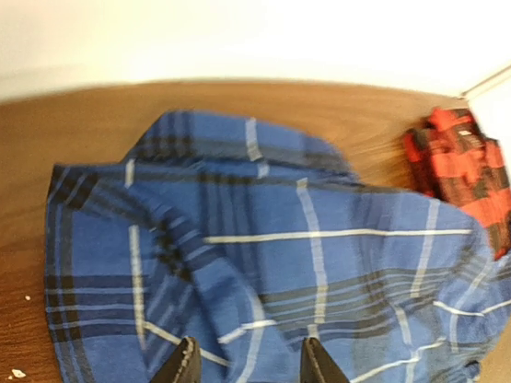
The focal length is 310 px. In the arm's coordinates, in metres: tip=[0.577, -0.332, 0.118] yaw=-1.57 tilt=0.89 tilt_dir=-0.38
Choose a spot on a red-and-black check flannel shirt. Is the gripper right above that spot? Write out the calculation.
Red-and-black check flannel shirt: at (457, 163)
Going straight down, the gripper lands at: (187, 332)
Error right in the picture ≈ 0.309 m
Error up in the picture ≈ 0.170 m
Picture right, in the arm's axes = (cos(yaw), sin(yaw)) = (cos(-1.57), sin(-1.57)) = (0.001, -1.000)
Picture up, in the arm's axes = (-sin(yaw), cos(yaw)) = (1.000, 0.001)
Move = error right · picture right + error up · picture up = 0.309 · (0.001, -1.000) + 0.170 · (1.000, 0.001) = (0.170, -0.309) m
Goal = tip + move = (0.577, -0.332) + (0.170, -0.309) = (0.747, -0.641) m
Distance to move = √(0.170² + (-0.309)²) = 0.353 m
Lined up (within 0.02 m)? 0.353 ≥ 0.02, so no
